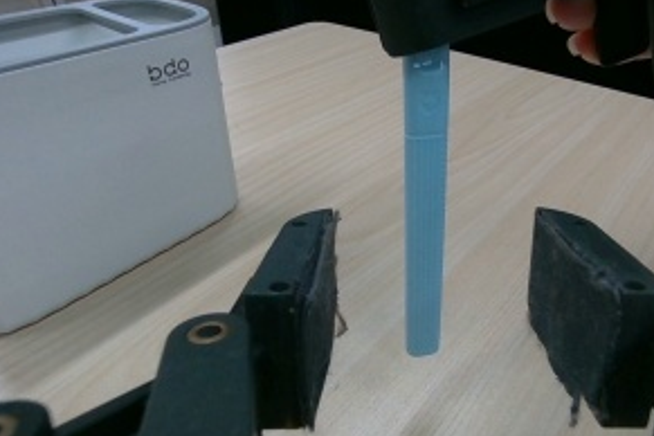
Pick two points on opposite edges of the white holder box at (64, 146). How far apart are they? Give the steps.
Actual span ≈ 13.8 cm
Edges: (43, 10), (87, 293)
Span in pixels = √((87 - 43)² + (293 - 10)²) = 286 px
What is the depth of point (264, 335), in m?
0.07
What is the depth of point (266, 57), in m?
0.53
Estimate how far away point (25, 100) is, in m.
0.18
